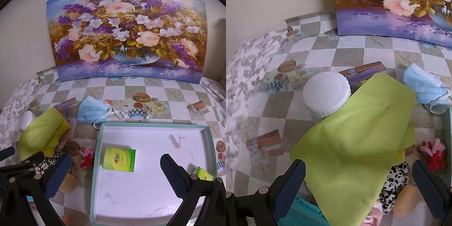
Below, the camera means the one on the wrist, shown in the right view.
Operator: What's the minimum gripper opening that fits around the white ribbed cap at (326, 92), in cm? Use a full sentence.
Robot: A gripper closing on the white ribbed cap at (326, 92) needs an opening of about 4.8 centimetres.
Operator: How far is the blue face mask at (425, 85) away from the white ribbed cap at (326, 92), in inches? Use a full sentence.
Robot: The 3D distance between the blue face mask at (425, 85) and the white ribbed cap at (326, 92) comes to 6.9 inches.
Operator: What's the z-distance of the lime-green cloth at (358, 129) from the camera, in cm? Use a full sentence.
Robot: In this image, the depth of the lime-green cloth at (358, 129) is roughly 13.8 centimetres.
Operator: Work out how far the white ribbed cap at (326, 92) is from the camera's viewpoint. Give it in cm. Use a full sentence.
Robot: The distance from the camera to the white ribbed cap at (326, 92) is 13.4 centimetres.
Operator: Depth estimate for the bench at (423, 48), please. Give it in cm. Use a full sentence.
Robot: Relative to the camera, the bench at (423, 48) sits at a depth of 28.6 centimetres.
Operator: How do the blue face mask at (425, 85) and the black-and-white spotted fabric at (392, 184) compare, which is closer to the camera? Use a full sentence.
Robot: When the blue face mask at (425, 85) and the black-and-white spotted fabric at (392, 184) are compared by distance to the camera, the closer is the black-and-white spotted fabric.
